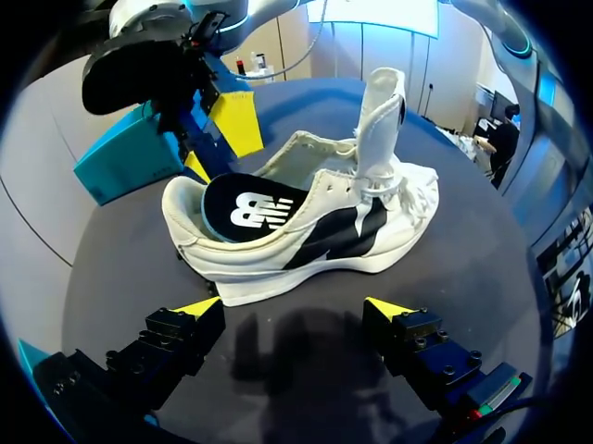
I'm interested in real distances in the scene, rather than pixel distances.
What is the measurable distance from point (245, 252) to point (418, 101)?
2610 millimetres

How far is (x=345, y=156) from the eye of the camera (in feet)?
0.498

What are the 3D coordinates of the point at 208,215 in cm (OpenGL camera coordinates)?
(-5.9, 0.8, -12.5)

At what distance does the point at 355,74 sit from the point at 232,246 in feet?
7.376

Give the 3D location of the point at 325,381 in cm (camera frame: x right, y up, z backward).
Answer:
(2.7, -13.5, -13.0)

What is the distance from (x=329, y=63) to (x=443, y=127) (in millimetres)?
1721

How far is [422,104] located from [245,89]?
2610 millimetres

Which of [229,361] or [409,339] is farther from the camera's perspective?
[229,361]

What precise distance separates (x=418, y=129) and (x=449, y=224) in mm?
304

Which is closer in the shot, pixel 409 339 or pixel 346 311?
pixel 409 339

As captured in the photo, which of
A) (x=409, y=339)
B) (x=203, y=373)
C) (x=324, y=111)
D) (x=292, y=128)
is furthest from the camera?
(x=324, y=111)

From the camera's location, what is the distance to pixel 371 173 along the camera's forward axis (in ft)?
0.373

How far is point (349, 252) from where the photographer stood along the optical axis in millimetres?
157

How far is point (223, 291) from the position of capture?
6.50 inches

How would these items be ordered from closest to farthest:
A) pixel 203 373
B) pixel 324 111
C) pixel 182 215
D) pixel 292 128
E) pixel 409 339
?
pixel 409 339 → pixel 182 215 → pixel 203 373 → pixel 292 128 → pixel 324 111

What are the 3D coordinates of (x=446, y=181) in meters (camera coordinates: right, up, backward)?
(0.264, 0.078, -0.261)

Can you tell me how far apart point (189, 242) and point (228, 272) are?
3.6 cm

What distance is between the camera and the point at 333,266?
0.171 metres

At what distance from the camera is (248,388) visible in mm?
129

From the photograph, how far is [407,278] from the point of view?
0.178 m

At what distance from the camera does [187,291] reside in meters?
0.190

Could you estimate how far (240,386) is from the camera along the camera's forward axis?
12.9 centimetres
